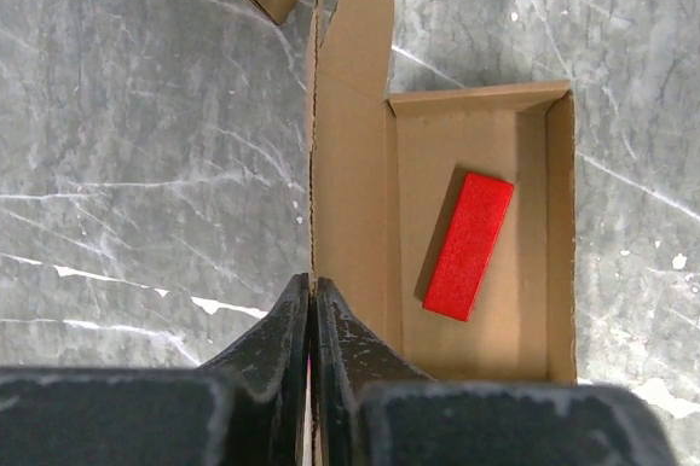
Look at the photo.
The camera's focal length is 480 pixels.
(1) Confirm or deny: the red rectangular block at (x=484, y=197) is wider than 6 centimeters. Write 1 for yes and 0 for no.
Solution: 0
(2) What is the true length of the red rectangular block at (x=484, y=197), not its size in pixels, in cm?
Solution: Best guess, 8.5 centimeters.
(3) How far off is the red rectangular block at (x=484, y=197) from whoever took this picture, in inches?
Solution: It's 10.8 inches away.
